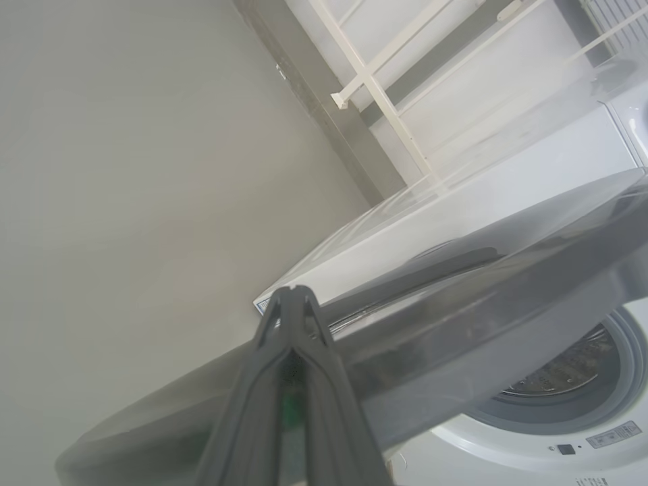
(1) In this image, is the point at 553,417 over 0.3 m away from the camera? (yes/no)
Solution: yes
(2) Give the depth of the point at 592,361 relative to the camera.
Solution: about 0.513 m
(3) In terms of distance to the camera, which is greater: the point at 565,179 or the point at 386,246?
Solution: the point at 386,246
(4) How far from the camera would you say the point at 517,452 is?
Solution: about 0.612 m
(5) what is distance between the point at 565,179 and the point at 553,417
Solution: about 0.404 m
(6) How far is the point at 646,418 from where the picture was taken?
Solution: about 0.491 m
